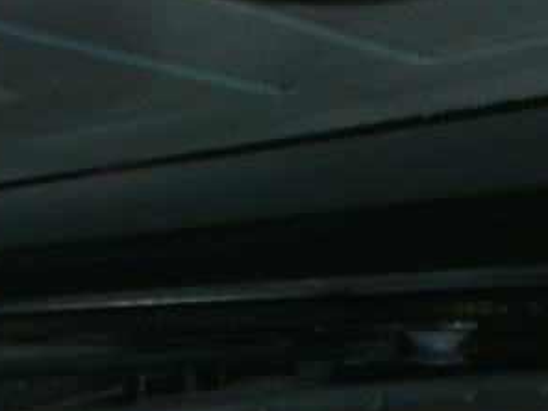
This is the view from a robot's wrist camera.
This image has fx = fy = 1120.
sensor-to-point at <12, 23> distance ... 222 millimeters
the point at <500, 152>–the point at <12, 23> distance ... 203 millimeters
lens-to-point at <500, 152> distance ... 379 millimeters
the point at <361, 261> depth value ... 417 millimeters
